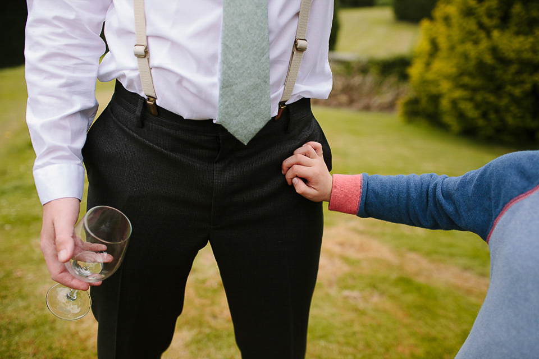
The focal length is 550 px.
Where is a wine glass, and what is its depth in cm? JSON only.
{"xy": [91, 258], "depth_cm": 79.6}
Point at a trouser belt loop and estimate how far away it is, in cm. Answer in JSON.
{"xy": [140, 113], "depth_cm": 83.6}
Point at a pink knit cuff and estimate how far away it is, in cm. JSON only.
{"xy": [346, 193], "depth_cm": 92.3}
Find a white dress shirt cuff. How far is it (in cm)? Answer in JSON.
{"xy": [59, 182], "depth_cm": 83.1}
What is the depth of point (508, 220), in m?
0.728
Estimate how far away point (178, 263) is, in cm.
88.8
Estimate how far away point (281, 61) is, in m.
0.828
